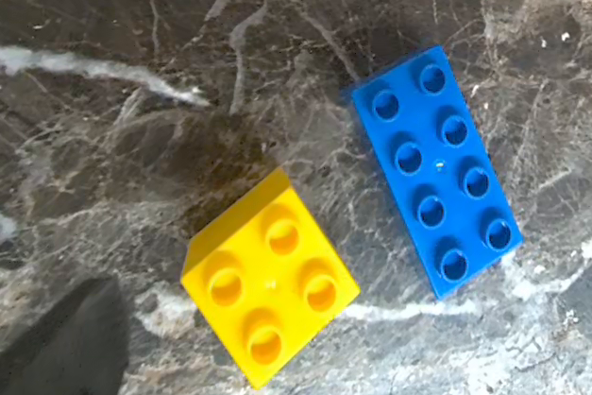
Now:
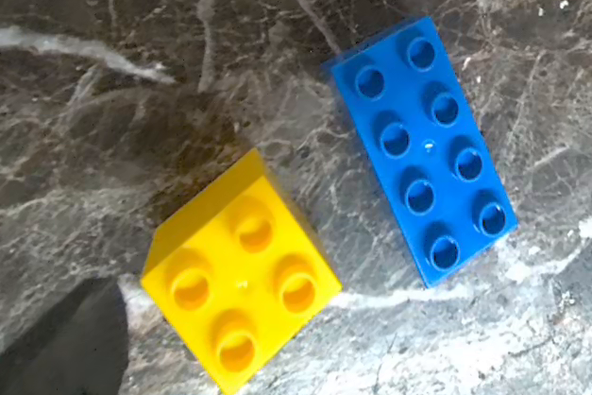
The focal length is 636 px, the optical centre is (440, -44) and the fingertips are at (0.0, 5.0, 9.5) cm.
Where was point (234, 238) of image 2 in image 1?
[265, 241]
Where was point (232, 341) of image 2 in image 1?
[262, 337]
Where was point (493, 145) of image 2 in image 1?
[500, 167]
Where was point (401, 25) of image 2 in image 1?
[414, 53]
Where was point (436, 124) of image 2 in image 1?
[446, 144]
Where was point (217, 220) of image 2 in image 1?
[249, 224]
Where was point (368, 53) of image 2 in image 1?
[384, 79]
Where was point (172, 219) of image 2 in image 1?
[205, 231]
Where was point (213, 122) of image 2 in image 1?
[243, 142]
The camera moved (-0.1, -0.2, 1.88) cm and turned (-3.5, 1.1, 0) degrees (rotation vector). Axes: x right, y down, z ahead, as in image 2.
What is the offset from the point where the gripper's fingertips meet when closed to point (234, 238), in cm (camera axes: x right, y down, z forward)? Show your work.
Match in image 1: (265, 241)
Lens distortion: small
Corrected for the turn = (265, 241) rotated by (3.5, -1.1, 0) degrees = (256, 197)
Shift in y = 197 - 238 = -41 px
Pixels from centre = 197 - (-44) = 241 px
Depth = (focal length × move down - pixels from centre × move ahead) / shift = (636 × (-0.2) - 241 × 1.88) / (-41) = (-127.2 - 453.08) / (-41) = -580.28 / (-41) = 14.2 cm
Right of the camera ≈ -4.6 cm
Down from the camera ≈ 5.9 cm
Offset = (right, down, depth) - fingertips = (-4.6, 5.9, 14.2) - (0.0, 5.0, 9.5) = (-4.6, 0.9, 4.7) cm
Between the fingers? no
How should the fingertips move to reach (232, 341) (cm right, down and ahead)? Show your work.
Match in image 1: (262, 337)
Lens distortion: small
Corrected for the turn = (262, 337) rotated by (3.5, -1.1, 0) degrees = (255, 288)
Shift in y = 288 - 341 = -53 px
Pixels from centre = 288 - (-44) = 332 px
Depth = (focal length × move down - pixels from centre × move ahead) / shift = (636 × (-0.2) - 332 × 1.88) / (-53) = (-127.2 - 624.16) / (-53) = -751.36 / (-53) = 14.2 cm
Right of the camera ≈ -4.7 cm
Down from the camera ≈ 8.1 cm
Offset = (right, down, depth) - fingertips = (-4.7, 8.1, 14.2) - (0.0, 5.0, 9.5) = (-4.7, 3.1, 4.7) cm
Between the fingers? no
